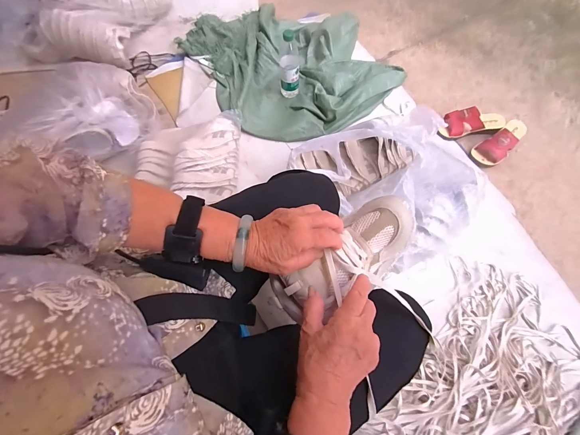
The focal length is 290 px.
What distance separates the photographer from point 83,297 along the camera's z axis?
19.9 centimetres

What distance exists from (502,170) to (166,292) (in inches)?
41.90

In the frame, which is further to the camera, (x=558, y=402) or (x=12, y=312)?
(x=558, y=402)

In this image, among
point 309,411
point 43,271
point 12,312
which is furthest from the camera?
point 309,411

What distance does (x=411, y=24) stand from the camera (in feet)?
3.863

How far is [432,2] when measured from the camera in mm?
1241

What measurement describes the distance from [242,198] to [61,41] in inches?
42.38

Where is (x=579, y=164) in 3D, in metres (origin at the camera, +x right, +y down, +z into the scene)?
(0.990, -0.181, 0.998)

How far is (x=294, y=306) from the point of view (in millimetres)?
381

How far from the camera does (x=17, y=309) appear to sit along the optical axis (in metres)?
0.162

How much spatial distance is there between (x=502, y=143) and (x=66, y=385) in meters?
1.132

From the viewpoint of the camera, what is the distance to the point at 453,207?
0.678 meters

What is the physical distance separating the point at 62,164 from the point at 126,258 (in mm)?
132

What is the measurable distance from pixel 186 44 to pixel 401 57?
31.60 inches

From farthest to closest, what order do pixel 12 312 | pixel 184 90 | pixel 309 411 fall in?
pixel 184 90 > pixel 309 411 > pixel 12 312

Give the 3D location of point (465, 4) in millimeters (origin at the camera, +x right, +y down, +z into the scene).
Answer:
(760, -925, 1267)

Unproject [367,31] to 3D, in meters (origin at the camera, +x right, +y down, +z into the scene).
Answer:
(0.300, -0.722, 1.136)

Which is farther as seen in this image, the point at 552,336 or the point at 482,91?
the point at 482,91

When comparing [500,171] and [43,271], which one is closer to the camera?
[43,271]

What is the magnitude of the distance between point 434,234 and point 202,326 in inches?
22.13

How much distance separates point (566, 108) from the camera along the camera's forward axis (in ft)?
3.550

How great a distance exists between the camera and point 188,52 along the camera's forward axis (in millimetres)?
1078

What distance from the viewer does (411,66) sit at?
1.103 meters
